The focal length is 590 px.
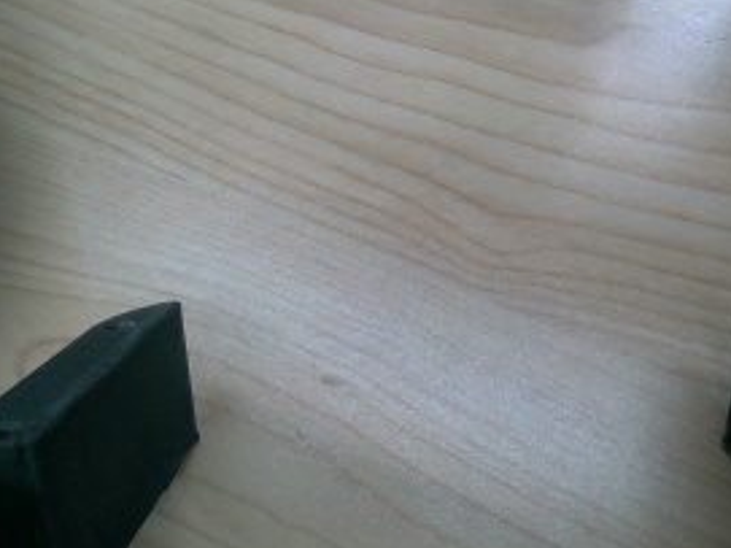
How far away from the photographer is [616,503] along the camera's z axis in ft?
0.288

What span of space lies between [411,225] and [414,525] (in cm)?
5.5

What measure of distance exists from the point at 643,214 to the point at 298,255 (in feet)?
0.225

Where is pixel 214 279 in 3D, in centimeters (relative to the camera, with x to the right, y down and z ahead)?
(-2.8, 0.1, 11.3)

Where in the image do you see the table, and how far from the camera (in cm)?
(449, 171), 12.1 cm

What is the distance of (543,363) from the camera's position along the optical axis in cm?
10.0

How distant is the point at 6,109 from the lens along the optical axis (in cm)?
13.8

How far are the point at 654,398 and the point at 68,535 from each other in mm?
86

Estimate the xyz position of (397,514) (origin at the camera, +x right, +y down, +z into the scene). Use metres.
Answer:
(0.005, 0.037, 0.090)

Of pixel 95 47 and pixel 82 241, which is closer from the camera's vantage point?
pixel 82 241

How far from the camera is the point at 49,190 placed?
126mm

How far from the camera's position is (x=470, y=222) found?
4.52 inches

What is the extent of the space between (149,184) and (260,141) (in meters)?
0.024

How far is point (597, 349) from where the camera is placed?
100 mm

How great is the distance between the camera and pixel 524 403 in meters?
0.097

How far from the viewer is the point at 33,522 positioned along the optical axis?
0.058 m

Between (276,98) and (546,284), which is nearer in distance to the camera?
(546,284)

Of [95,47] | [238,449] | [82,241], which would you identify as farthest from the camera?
[95,47]
